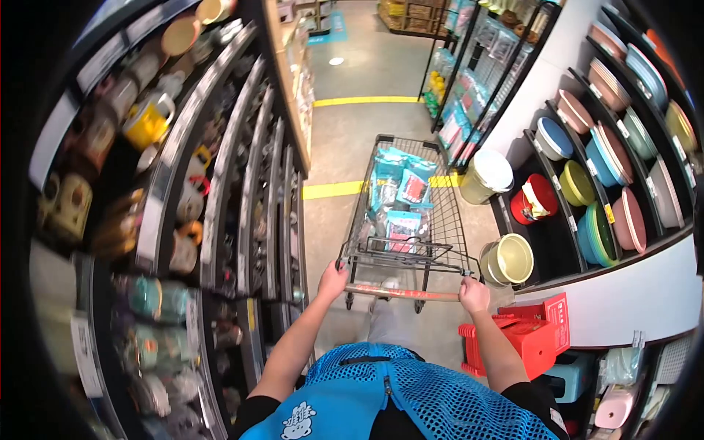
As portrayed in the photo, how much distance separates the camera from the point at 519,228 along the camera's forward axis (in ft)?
4.982

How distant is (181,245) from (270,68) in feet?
2.877

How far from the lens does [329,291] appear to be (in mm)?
522

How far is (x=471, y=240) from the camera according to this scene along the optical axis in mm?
1648

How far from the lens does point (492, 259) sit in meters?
1.304

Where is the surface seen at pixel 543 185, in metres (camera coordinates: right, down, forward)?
(1.302, -0.288, 1.288)

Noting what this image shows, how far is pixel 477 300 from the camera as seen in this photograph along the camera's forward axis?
0.544 metres

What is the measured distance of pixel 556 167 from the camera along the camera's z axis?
3.471ft

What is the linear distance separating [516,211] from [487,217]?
0.879ft

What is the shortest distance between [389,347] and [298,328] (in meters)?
0.186

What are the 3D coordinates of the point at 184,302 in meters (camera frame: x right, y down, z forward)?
(-0.347, 0.148, 0.295)

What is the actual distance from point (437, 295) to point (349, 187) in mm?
1235

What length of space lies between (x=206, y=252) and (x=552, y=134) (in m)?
1.689

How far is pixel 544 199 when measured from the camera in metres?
1.272

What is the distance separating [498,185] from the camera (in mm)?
1364

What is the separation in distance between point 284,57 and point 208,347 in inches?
45.53

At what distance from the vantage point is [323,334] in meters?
1.284

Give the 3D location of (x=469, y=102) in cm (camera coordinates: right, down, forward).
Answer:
(69.2, -84.2, 128.1)
